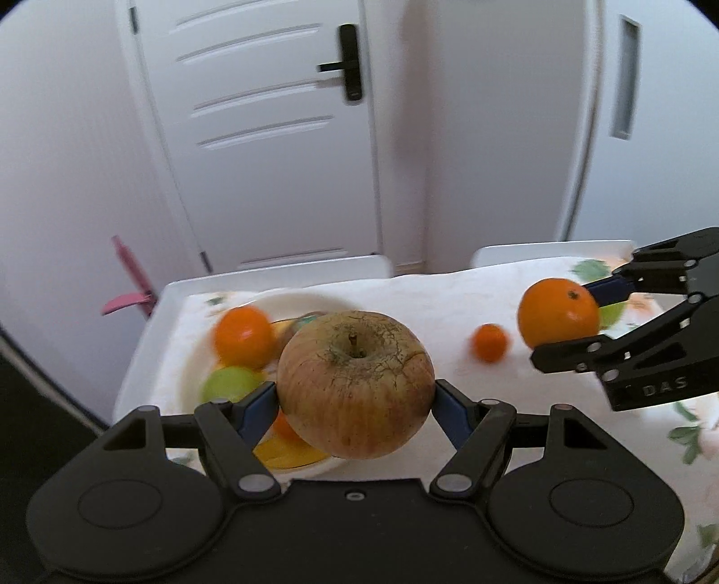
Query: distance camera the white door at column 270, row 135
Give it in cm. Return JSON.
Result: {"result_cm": 102}
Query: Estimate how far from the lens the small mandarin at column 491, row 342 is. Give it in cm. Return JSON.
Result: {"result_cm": 29}
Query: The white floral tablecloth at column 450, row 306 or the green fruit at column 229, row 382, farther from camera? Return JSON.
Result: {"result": "white floral tablecloth"}
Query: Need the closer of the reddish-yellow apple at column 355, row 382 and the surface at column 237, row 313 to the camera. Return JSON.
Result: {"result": "reddish-yellow apple at column 355, row 382"}
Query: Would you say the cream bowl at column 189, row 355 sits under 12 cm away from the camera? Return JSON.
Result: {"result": false}
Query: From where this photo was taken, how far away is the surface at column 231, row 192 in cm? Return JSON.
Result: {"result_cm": 115}
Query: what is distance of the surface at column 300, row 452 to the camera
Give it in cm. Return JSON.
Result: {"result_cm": 24}
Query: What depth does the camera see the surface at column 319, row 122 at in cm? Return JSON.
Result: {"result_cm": 100}
